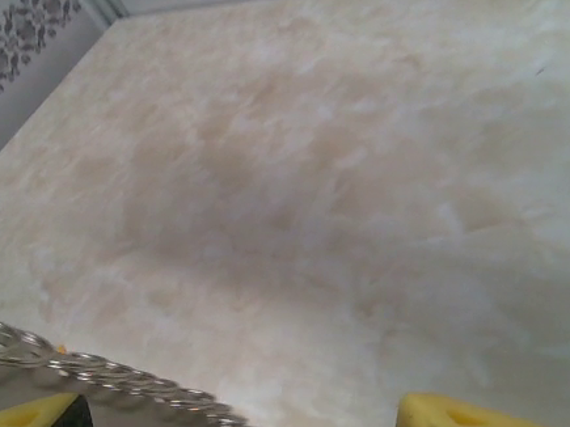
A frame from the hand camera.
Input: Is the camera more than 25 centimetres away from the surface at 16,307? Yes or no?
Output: Yes
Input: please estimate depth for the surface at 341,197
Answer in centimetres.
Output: 36.2
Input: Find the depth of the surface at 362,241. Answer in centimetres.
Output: 33.2
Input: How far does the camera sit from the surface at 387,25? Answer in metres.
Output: 0.467
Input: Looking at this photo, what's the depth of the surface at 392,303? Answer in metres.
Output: 0.297
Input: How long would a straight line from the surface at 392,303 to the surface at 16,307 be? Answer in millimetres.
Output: 328
